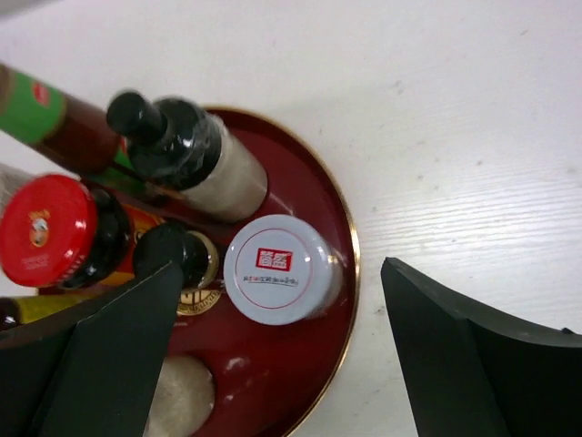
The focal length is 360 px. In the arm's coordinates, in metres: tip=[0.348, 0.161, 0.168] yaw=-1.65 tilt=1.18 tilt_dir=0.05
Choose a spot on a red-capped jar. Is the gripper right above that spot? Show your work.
Red-capped jar: at (67, 236)
Going straight down, the gripper lands at: (309, 281)
Error right in the picture ≈ -0.123 m
Error up in the picture ≈ 0.024 m
Picture right, in the arm's axes = (cos(yaw), sin(yaw)) = (cos(-1.65), sin(-1.65)) = (-0.079, -0.997)
Picture up, in the arm's axes = (-sin(yaw), cos(yaw)) = (0.997, -0.079)
Move = error right × picture right + error up × picture up = -0.123 × (-0.079, -0.997) + 0.024 × (0.997, -0.079) = (0.034, 0.121) m
New position = tip + move = (0.348, 0.161) + (0.034, 0.121) = (0.382, 0.282) m
Length of the move = √(0.034² + 0.121²) = 0.126 m
Lined up (within 0.02 m)? 0.126 ≥ 0.02, so no
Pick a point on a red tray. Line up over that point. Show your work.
Red tray: at (274, 372)
Going straight down, the gripper lands at: (309, 281)
Error right in the picture ≈ -0.055 m
Error up in the picture ≈ -0.058 m
Picture right, in the arm's axes = (cos(yaw), sin(yaw)) = (cos(-1.65), sin(-1.65)) = (-0.079, -0.997)
Picture up, in the arm's axes = (-sin(yaw), cos(yaw)) = (0.997, -0.079)
Move = error right × picture right + error up × picture up = -0.055 × (-0.079, -0.997) + (-0.058) × (0.997, -0.079) = (-0.053, 0.059) m
New position = tip + move = (0.348, 0.161) + (-0.053, 0.059) = (0.295, 0.220) m
Length of the move = √((-0.053)² + 0.059²) = 0.079 m
Lined up before moving (within 0.02 m)? 0.079 ≥ 0.02, so no
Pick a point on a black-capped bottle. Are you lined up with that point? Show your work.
Black-capped bottle: at (183, 147)
Going straight down, the gripper lands at: (309, 281)
Error right in the picture ≈ -0.070 m
Error up in the picture ≈ 0.080 m
Picture right, in the arm's axes = (cos(yaw), sin(yaw)) = (cos(-1.65), sin(-1.65)) = (-0.079, -0.997)
Picture up, in the arm's axes = (-sin(yaw), cos(yaw)) = (0.997, -0.079)
Move = error right × picture right + error up × picture up = -0.070 × (-0.079, -0.997) + 0.080 × (0.997, -0.079) = (0.085, 0.063) m
New position = tip + move = (0.348, 0.161) + (0.085, 0.063) = (0.433, 0.224) m
Length of the move = √(0.085² + 0.063²) = 0.106 m
Lined up (within 0.02 m)? 0.106 ≥ 0.02, so no
